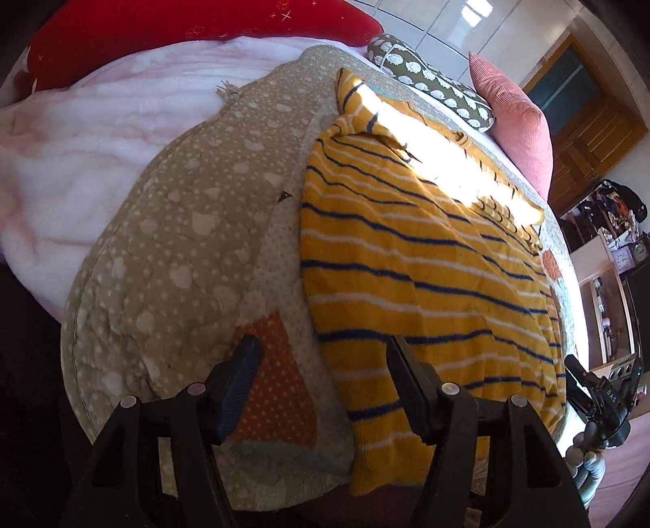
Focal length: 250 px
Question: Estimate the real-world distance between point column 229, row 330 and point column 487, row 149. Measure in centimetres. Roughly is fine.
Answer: About 70 centimetres.

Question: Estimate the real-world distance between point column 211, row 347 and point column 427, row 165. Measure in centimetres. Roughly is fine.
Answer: About 30 centimetres.

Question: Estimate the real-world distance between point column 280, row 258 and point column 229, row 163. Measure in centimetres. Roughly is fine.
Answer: About 9 centimetres.

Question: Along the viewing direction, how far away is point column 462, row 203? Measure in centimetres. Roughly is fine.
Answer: I'd say 27 centimetres.

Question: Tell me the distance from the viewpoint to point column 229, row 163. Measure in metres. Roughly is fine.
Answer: Maybe 0.16 metres.

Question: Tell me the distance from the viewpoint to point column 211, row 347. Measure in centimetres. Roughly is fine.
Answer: Point column 211, row 347 sits about 11 centimetres away.

